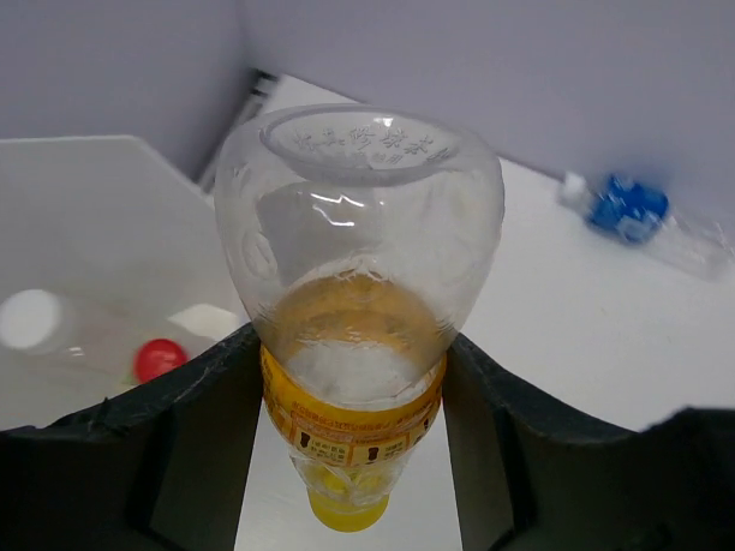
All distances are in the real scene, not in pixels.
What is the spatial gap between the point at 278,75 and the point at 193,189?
426 mm

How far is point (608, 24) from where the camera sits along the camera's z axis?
39.7 centimetres

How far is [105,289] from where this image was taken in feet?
1.29

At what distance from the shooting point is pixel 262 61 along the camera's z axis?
2.075 ft

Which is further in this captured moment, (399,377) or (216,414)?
(399,377)

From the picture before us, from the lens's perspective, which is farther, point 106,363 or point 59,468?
point 106,363

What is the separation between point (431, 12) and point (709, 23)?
0.23 m

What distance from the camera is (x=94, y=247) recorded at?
36.7cm

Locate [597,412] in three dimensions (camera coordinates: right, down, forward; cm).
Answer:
(25.2, 15.0, 50.8)

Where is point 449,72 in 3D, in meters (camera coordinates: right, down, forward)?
(0.090, -0.223, 0.518)

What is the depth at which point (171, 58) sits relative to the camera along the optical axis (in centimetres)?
49.3

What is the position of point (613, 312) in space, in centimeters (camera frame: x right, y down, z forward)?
(28.8, 4.4, 54.6)

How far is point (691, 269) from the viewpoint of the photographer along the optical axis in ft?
1.86

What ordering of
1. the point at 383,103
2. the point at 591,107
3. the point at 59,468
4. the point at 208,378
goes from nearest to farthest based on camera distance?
the point at 59,468
the point at 208,378
the point at 591,107
the point at 383,103

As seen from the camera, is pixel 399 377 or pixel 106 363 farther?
pixel 106 363

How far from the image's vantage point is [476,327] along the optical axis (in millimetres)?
535

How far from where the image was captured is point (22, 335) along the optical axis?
289 millimetres

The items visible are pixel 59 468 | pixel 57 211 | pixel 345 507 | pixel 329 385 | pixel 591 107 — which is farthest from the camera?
pixel 591 107

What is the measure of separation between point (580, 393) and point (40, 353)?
0.50m

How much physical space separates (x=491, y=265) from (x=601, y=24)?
0.865 ft

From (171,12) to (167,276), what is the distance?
0.27 meters

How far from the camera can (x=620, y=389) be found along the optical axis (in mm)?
517

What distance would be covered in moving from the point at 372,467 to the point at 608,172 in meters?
0.54
